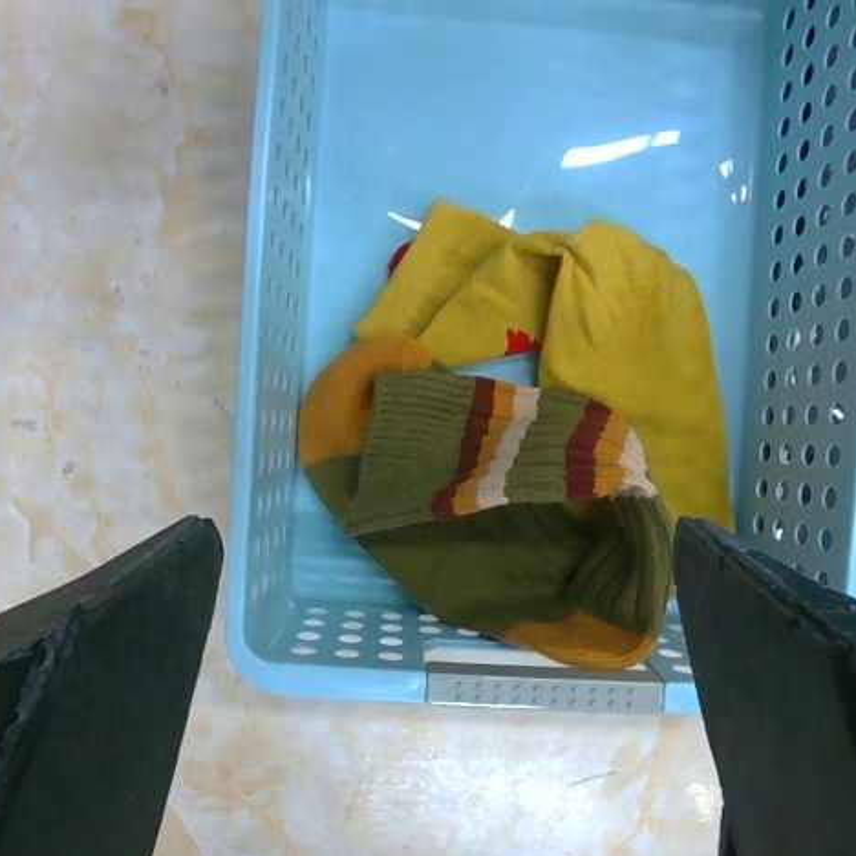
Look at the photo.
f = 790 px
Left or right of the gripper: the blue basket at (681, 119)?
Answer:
right
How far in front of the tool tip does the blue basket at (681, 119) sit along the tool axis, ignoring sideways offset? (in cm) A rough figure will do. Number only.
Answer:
24
